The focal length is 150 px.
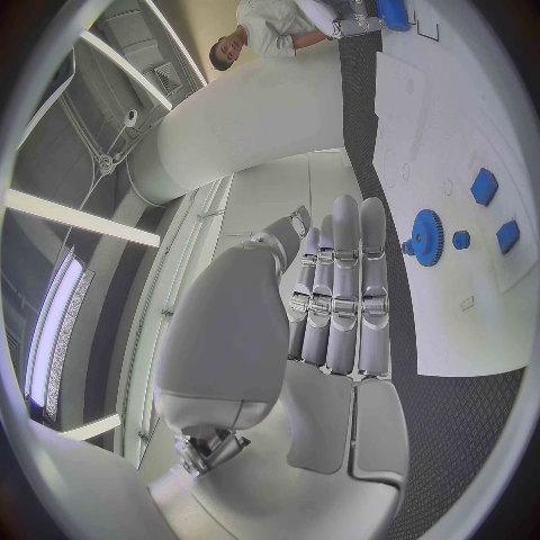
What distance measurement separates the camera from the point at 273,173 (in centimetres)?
146.8

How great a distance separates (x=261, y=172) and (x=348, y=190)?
35.61 inches

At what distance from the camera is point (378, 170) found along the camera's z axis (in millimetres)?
290

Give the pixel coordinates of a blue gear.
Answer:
(428, 236)

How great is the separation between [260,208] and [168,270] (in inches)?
44.71

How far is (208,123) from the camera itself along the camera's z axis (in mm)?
906

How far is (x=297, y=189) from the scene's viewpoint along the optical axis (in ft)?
4.316

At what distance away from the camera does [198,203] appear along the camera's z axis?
6.787 ft

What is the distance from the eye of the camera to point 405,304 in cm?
21.9

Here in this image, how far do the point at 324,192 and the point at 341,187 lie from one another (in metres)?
0.169

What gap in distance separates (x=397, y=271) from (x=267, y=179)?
4.802ft

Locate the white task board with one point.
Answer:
(450,326)

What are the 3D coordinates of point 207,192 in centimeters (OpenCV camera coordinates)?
(-109.4, -105.8, 230.3)

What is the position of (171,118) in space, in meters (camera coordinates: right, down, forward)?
(-0.814, -0.986, 0.834)

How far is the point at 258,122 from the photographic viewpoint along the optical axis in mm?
917

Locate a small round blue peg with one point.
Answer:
(461,239)

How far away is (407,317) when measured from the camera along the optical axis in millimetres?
209

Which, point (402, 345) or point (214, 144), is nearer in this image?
point (402, 345)

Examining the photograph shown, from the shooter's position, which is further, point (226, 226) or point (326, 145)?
point (226, 226)
